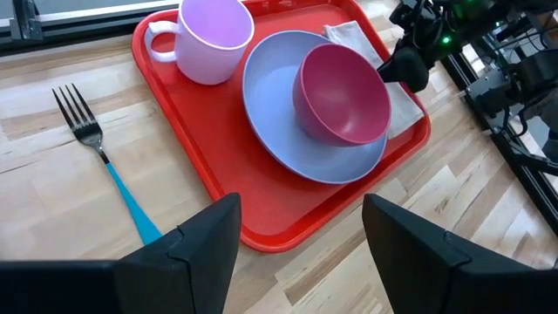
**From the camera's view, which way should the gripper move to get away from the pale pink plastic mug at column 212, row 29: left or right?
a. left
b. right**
b

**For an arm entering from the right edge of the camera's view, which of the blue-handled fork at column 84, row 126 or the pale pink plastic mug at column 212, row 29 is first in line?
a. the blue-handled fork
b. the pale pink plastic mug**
b

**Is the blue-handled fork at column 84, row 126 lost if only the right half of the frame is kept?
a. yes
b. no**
a

